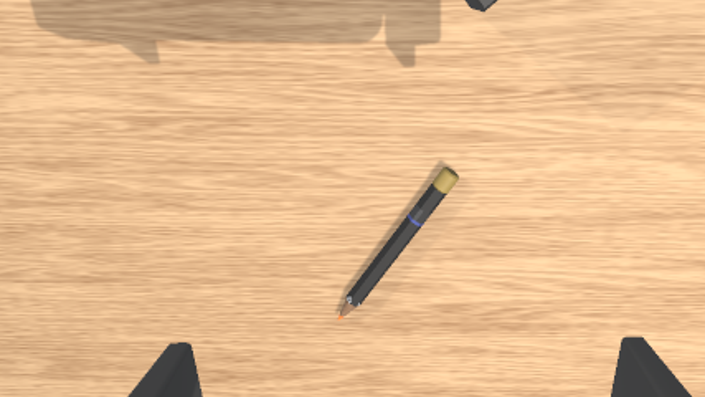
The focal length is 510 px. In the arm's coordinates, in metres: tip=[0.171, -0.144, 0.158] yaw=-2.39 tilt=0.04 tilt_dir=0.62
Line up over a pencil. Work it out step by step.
Pencil: at (400, 239)
Going straight down, the gripper lands at: (417, 165)
Gap right in the picture ≈ -0.010 m
Gap up in the picture ≈ -0.040 m
Picture right, in the arm's axes = (cos(yaw), sin(yaw)) = (cos(-2.39), sin(-2.39)) = (-0.731, -0.683)
Picture up, in the arm's axes = (-sin(yaw), cos(yaw)) = (0.683, -0.731)
Move = gap right × picture right + gap up × picture up = -0.010 × (-0.731, -0.683) + (-0.040) × (0.683, -0.731) = (-0.020, 0.036) m
Goal = tip + move = (0.171, -0.144) + (-0.020, 0.036) = (0.151, -0.108) m
Distance to move = √((-0.020)² + 0.036²) = 0.041 m
Already lined up (within 0.02 m)? 0.041 ≥ 0.02, so no
